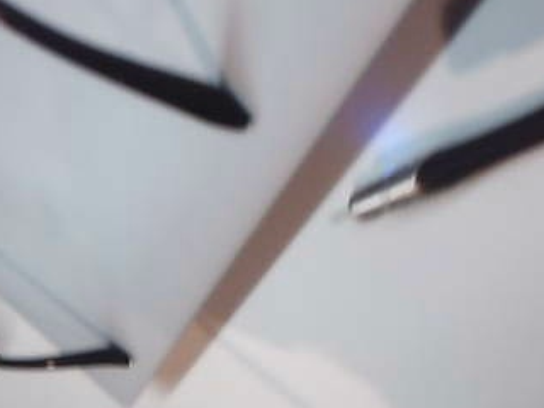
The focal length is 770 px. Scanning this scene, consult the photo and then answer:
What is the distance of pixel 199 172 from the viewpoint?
167 millimetres

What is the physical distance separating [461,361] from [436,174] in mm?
52

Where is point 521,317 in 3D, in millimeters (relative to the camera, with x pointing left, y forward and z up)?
(-50, 153, -22)

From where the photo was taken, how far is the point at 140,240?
19.5 cm

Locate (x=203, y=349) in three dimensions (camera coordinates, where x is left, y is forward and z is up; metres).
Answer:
(0.021, 0.230, -0.044)

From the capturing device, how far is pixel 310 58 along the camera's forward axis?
0.134m

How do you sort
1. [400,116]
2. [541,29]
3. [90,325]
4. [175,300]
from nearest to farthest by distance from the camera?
1. [541,29]
2. [400,116]
3. [175,300]
4. [90,325]

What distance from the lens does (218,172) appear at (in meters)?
0.163

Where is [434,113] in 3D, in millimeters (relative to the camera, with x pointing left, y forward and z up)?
(-29, 138, 16)

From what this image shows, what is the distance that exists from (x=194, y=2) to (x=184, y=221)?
5.6 cm

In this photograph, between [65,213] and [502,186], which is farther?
[65,213]

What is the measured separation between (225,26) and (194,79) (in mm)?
12

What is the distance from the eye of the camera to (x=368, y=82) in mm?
143

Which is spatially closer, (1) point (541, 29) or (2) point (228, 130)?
(1) point (541, 29)

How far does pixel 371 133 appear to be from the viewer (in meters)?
0.149

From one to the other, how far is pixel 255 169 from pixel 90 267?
0.082 m

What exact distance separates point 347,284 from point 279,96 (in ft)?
0.177

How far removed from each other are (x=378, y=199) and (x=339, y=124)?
1.7cm

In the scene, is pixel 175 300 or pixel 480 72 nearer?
pixel 480 72

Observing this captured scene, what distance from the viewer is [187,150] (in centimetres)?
16.5

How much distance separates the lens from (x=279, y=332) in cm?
20.2

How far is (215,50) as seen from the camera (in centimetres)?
14.4

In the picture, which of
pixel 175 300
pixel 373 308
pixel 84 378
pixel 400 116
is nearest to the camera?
pixel 400 116
